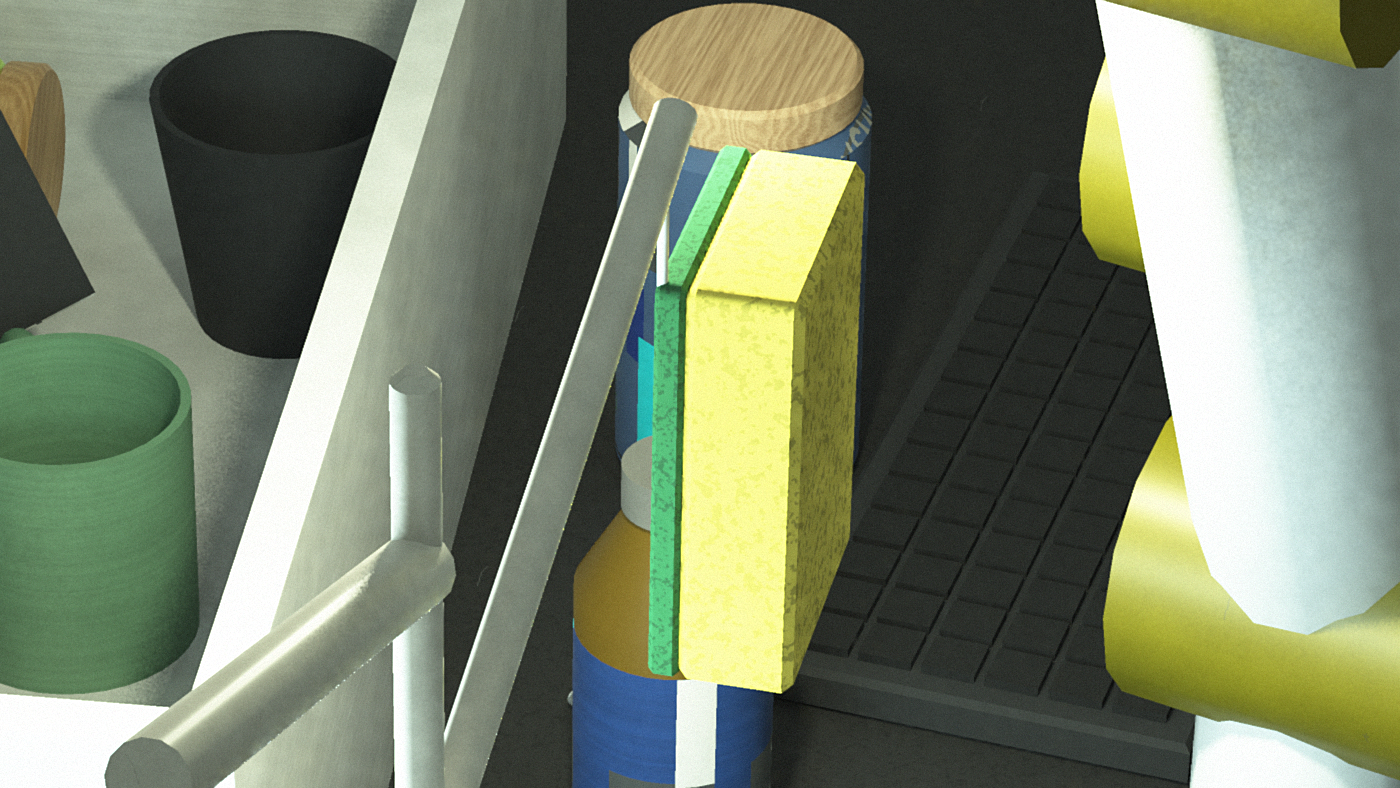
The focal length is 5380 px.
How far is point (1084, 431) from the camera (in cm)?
165.7
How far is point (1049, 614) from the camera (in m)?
1.57
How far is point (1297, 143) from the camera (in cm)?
113.8
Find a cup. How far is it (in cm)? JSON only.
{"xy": [265, 173], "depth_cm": 166.0}
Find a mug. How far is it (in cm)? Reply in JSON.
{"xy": [97, 521], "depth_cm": 152.5}
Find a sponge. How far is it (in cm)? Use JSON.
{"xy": [754, 417], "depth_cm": 103.6}
